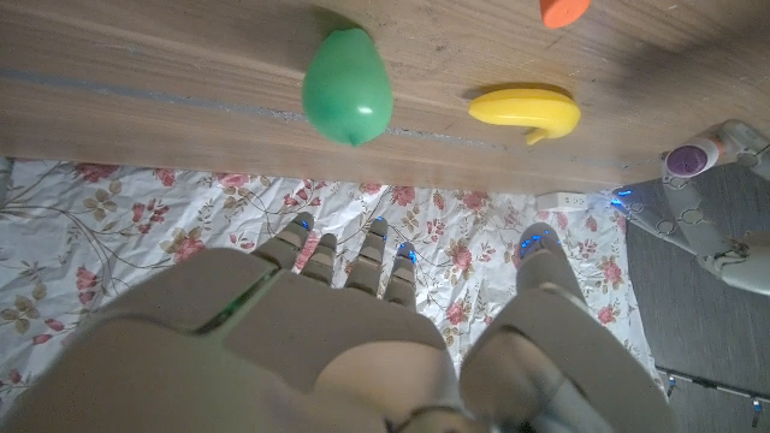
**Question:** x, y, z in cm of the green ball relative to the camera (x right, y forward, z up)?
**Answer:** [-3.1, 18.8, 9.0]

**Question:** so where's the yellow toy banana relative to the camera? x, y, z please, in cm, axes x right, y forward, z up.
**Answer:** [15.8, 28.6, 11.5]

